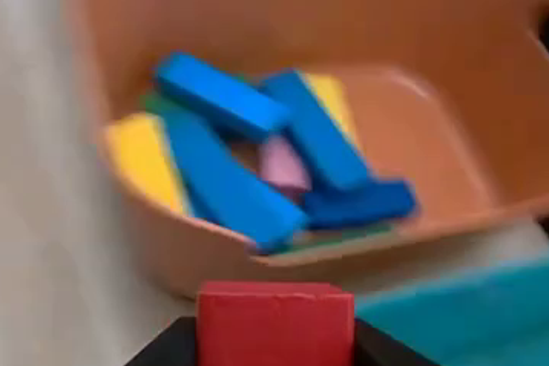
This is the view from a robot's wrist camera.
Q: Looking at this photo directly, which side of the picture is the orange bin seen at (511, 138) on, left or right?
A: right
Q: If detections are sorted by top-left-origin y in ascending order, which comes first, the blue block seen at (224, 100) or the red block seen at (275, 325)?
A: the blue block
Q: If you set aside whichever of the blue block seen at (224, 100) and the red block seen at (275, 325) is farther from the camera, is the red block seen at (275, 325) what remains?
A: yes
